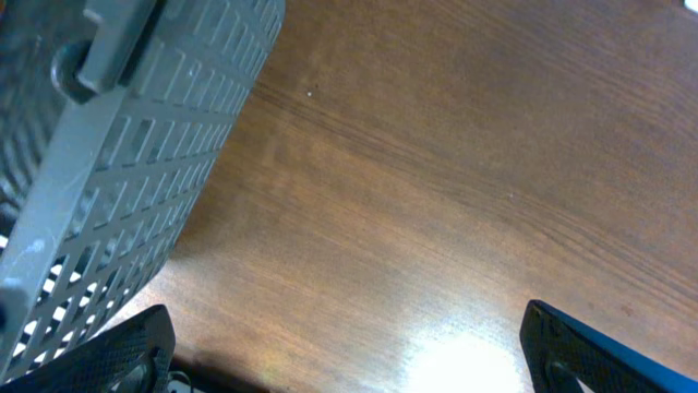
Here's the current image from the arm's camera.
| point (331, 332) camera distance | 0.415 m |
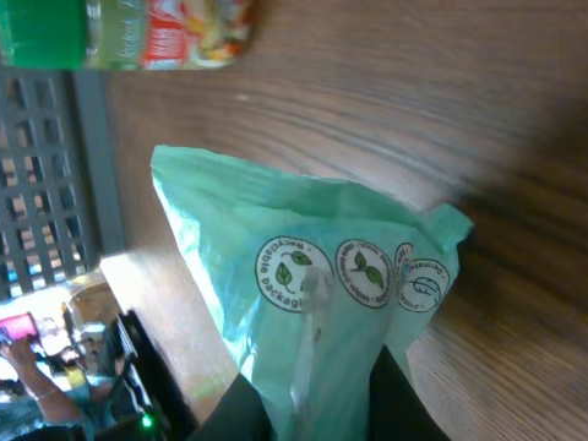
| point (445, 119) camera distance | 0.099 m |
